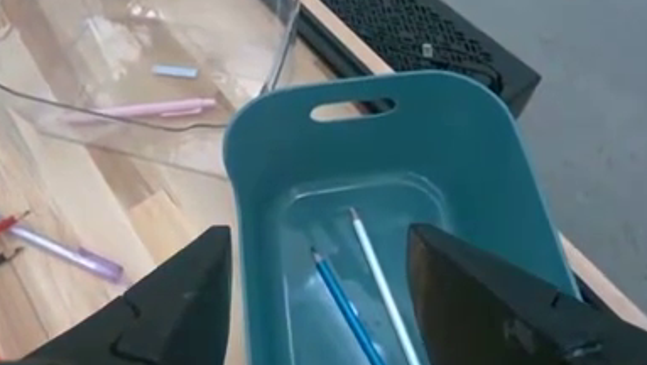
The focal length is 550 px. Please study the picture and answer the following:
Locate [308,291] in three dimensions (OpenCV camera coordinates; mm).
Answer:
(-13, 82, 424)

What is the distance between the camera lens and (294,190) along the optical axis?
450 millimetres

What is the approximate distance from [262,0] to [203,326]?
1.700 feet

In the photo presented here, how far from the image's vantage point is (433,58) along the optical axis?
85.3cm

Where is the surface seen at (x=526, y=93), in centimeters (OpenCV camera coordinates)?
(30.7, -13.7, 86.7)

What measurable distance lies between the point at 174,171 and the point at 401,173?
0.19 meters

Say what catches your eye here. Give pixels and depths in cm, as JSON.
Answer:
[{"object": "pink pen", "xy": [147, 110], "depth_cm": 49.1}, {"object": "blue stick", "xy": [358, 333], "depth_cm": 41.0}]

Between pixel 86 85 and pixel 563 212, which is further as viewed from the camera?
pixel 563 212

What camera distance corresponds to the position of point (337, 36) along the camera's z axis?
1.705ft

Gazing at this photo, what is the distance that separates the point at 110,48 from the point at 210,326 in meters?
0.51

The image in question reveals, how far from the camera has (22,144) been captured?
0.48 meters

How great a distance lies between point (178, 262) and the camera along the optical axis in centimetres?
8.6

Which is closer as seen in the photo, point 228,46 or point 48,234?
point 48,234

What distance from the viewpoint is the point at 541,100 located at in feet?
4.98

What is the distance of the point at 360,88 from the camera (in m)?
0.37

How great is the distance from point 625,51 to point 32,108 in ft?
5.21

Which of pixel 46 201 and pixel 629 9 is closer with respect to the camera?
pixel 46 201

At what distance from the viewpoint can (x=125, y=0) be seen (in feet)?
1.81
